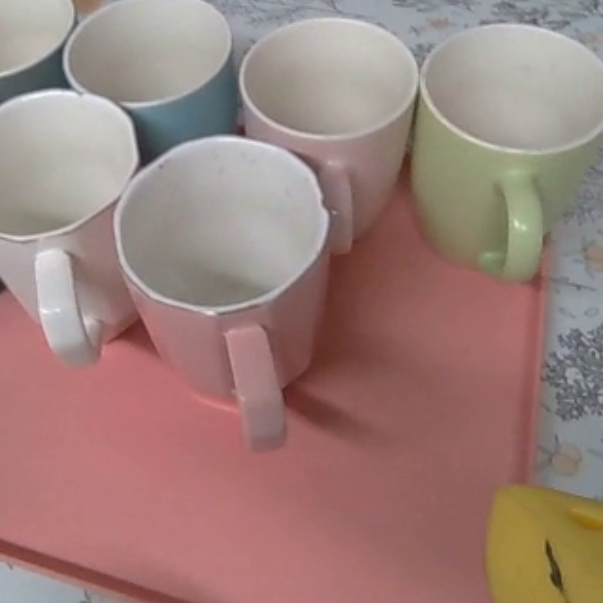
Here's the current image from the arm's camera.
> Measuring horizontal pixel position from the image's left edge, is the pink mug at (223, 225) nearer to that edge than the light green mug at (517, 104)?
Yes
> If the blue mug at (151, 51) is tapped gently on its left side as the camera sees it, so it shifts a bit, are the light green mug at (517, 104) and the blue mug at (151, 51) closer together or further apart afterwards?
Closer together
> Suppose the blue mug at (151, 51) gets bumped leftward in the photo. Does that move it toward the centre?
No
